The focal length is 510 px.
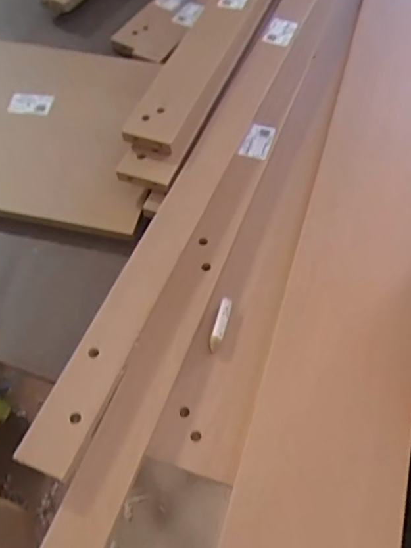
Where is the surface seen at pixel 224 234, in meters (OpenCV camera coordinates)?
(0.023, -0.047, 0.609)

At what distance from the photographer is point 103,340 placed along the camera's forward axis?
521mm

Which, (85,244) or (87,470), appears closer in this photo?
(87,470)

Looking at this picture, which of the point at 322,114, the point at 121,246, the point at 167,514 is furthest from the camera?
the point at 167,514

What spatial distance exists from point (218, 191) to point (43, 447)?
345 millimetres

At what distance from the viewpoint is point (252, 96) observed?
27.68 inches

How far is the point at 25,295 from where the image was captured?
1.967ft

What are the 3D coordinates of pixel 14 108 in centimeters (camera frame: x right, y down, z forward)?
(-27.3, -23.7, 73.5)

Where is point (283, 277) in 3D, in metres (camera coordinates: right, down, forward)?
(0.091, 0.004, 0.602)

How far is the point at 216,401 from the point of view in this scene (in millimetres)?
524

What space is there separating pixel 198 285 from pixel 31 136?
354mm

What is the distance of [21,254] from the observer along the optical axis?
0.627 meters

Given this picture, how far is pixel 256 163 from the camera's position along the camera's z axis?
665 mm

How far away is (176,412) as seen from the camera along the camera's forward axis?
51.5 cm

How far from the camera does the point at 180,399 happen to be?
20.47 inches

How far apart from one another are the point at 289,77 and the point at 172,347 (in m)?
0.448

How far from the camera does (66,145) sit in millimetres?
733

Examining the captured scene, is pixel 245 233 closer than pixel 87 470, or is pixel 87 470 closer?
pixel 87 470

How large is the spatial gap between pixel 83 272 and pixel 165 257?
115 millimetres

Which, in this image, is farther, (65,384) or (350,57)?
(350,57)

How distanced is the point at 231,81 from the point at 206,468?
50.6 centimetres

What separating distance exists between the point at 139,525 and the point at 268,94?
2.832 ft

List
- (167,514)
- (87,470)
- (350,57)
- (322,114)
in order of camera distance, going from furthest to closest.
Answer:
(167,514) > (350,57) > (322,114) > (87,470)
